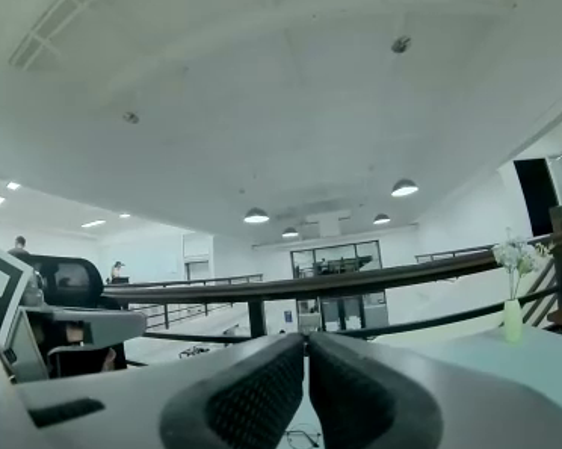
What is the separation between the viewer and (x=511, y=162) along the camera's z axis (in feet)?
8.28

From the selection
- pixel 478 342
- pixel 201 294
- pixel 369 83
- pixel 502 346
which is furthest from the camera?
pixel 369 83

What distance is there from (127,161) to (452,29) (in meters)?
4.80

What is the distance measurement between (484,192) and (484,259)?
382.5 cm

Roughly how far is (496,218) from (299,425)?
4.47 meters

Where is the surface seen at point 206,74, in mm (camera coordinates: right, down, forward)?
(-920, -1770, 2389)

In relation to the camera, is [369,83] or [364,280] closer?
[364,280]

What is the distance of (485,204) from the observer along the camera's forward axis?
3.16 meters

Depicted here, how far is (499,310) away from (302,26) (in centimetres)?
291.1

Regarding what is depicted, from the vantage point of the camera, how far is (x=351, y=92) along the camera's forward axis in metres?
2.88

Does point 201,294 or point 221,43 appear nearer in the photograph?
point 201,294

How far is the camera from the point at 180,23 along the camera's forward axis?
177.4 centimetres

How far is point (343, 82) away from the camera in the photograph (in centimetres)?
271.4

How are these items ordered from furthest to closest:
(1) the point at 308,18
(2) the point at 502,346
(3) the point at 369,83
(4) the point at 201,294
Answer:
1. (3) the point at 369,83
2. (1) the point at 308,18
3. (4) the point at 201,294
4. (2) the point at 502,346

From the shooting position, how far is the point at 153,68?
2.14m

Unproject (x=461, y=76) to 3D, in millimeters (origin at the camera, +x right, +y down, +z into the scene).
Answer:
(2656, -2244, 2430)

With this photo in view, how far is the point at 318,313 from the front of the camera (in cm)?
763.2

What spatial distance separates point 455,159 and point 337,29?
3006mm

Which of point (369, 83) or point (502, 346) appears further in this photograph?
point (369, 83)

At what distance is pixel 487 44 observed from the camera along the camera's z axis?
175.5 cm

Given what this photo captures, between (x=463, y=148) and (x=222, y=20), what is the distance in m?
3.92

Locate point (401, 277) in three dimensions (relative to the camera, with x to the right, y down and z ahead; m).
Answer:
(0.442, 0.199, 0.763)

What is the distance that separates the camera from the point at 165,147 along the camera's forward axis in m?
3.20
